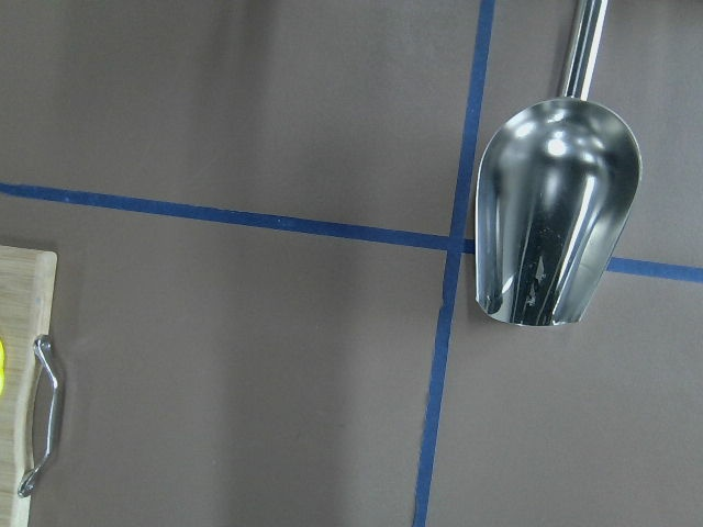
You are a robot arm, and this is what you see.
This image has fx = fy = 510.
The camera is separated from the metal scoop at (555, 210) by 13 in.
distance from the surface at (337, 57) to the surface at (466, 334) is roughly 9 in
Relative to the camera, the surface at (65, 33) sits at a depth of 15 in.
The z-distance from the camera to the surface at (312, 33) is 14 in.
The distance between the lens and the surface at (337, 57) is 14 in.
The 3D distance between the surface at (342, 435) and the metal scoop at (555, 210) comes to 8 in.
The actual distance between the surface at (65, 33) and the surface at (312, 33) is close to 7 in.
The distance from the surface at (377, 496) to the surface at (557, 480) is 5 in.
